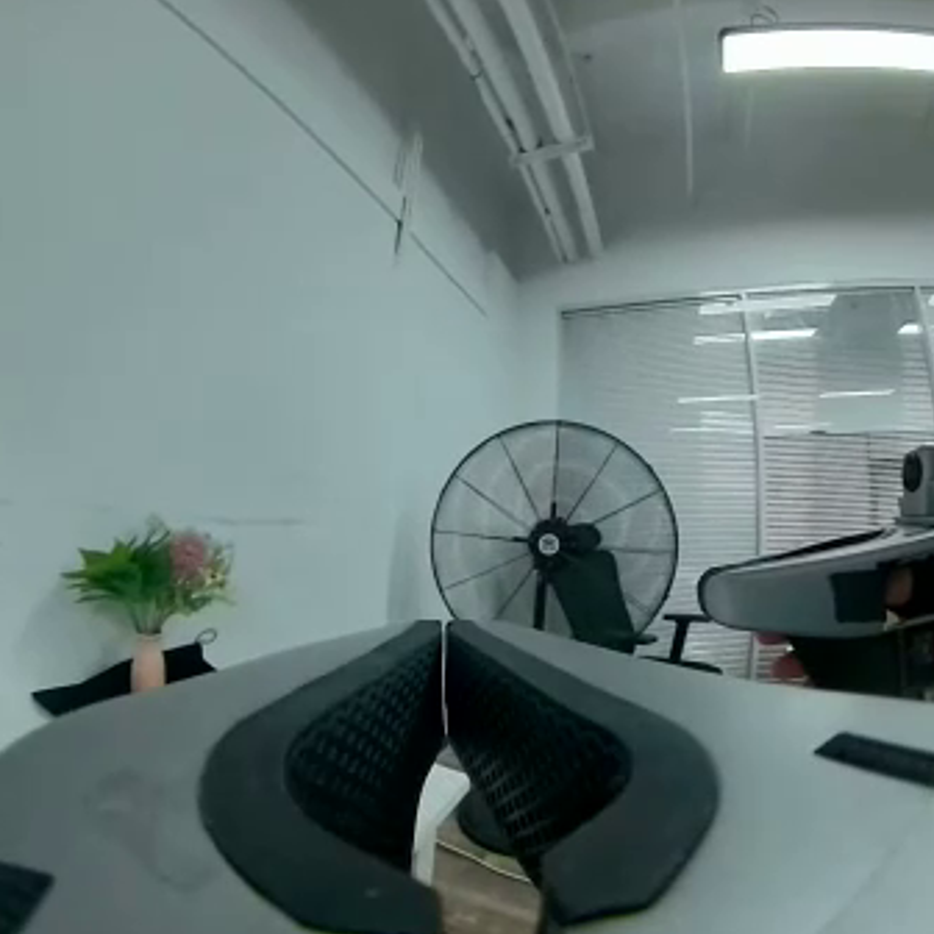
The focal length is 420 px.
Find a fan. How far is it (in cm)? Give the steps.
Pixel: (551, 526)
Opposite edges: (437, 503), (676, 553)
Apparent size = √((676 − 437)² + (553 − 503)²) = 244 px
Actual size ≈ 75.3 cm
Distance from the camera = focal length × actual size ÷ apparent size = 420 × 75.3 ÷ 244 = 129.6 cm
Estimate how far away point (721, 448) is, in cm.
194.8
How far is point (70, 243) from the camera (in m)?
0.54
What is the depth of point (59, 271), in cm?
53.2
